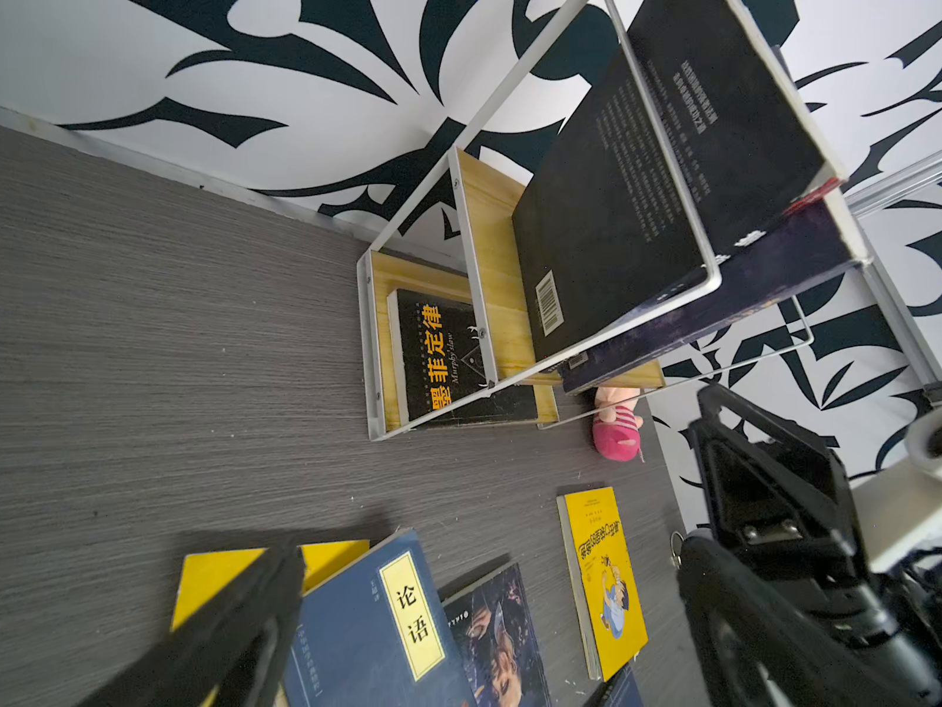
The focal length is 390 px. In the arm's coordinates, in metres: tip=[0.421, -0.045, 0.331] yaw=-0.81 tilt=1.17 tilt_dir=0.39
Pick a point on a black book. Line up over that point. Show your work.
Black book: pixel (602, 229)
Going straight down, the gripper lands at: (212, 595)
Gap right in the picture: about 0.104 m
Gap up in the picture: about 0.182 m
Picture right, in the arm's axes = (cos(yaw), sin(yaw)) = (cos(-0.81), sin(-0.81)) = (0.689, -0.724)
Picture up, in the arm's axes = (-sin(yaw), cos(yaw)) = (0.724, 0.689)
Move = gap right * picture right + gap up * picture up = 0.104 * (0.689, -0.724) + 0.182 * (0.724, 0.689) = (0.203, 0.050) m
Target = tip + move = (0.421, -0.045) + (0.203, 0.050) = (0.624, 0.005) m
Length of the move = sqrt(0.203^2 + 0.050^2) = 0.209 m
Lined up to begin with (within 0.02 m)? 0.209 >= 0.02, so no
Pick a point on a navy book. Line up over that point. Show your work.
Navy book: pixel (375, 651)
Going straight down, the gripper lands at: (212, 595)
Gap right in the picture: about 0.125 m
Gap up in the picture: about -0.038 m
Picture right, in the arm's axes = (cos(yaw), sin(yaw)) = (cos(-0.81), sin(-0.81)) = (0.689, -0.724)
Picture up, in the arm's axes = (-sin(yaw), cos(yaw)) = (0.724, 0.689)
Move = gap right * picture right + gap up * picture up = 0.125 * (0.689, -0.724) + (-0.038) * (0.724, 0.689) = (0.059, -0.117) m
Target = tip + move = (0.421, -0.045) + (0.059, -0.117) = (0.480, -0.162) m
Length of the move = sqrt(0.059^2 + (-0.117)^2) = 0.131 m
Lined up to begin with (within 0.02 m)? 0.131 >= 0.02, so no
